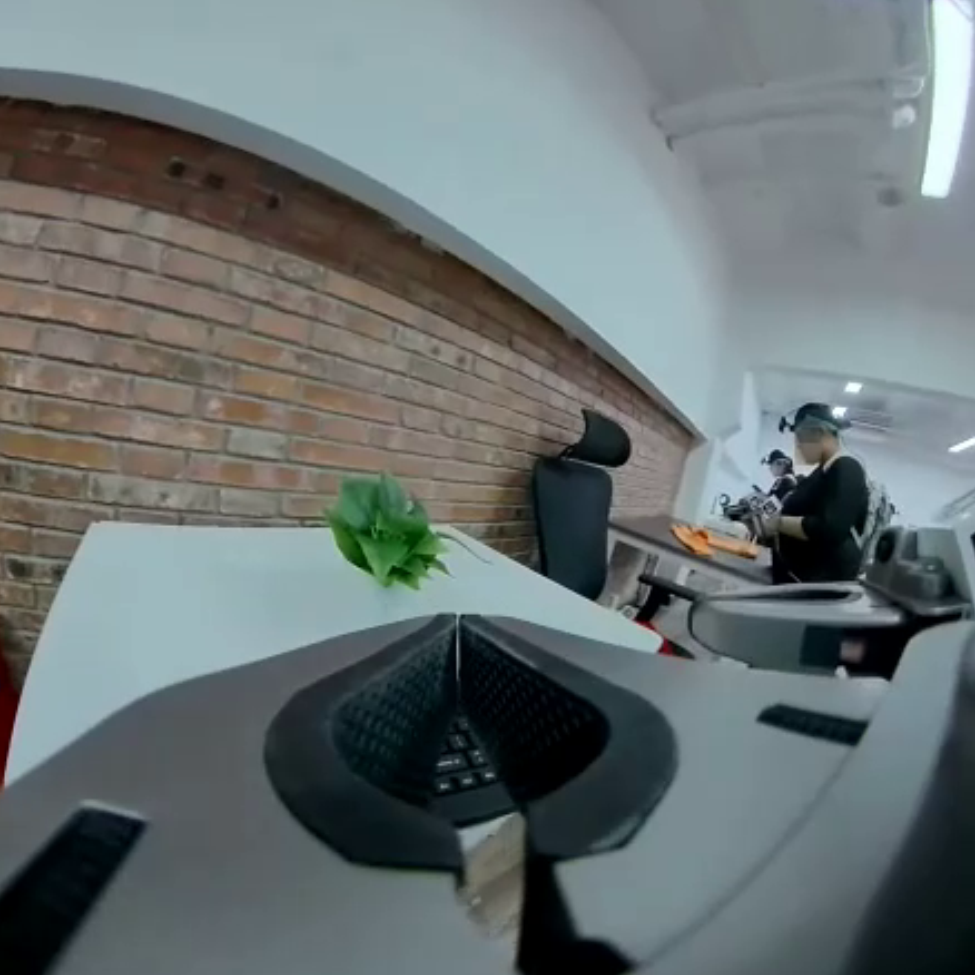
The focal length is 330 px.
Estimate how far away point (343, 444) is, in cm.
69.1
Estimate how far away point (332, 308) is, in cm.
61.8
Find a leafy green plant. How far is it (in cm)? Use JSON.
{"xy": [381, 530], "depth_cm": 34.7}
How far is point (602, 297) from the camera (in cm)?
95.4
